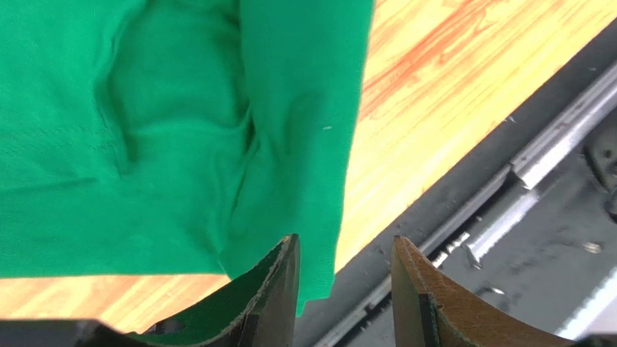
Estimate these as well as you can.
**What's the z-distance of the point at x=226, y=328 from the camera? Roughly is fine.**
Roughly 7 centimeters.

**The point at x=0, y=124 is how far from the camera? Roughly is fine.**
Roughly 18 centimeters.

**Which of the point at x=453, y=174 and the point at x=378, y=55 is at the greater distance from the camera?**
The point at x=453, y=174.

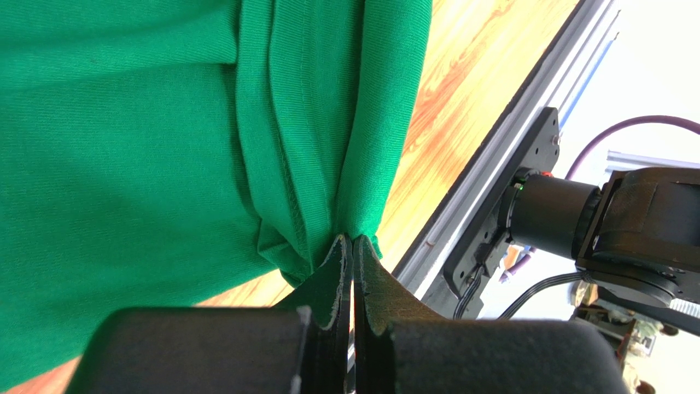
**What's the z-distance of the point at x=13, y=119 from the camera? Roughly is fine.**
Roughly 9 centimeters.

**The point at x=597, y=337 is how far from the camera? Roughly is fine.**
Roughly 3 centimeters.

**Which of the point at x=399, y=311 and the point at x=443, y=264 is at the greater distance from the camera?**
The point at x=443, y=264.

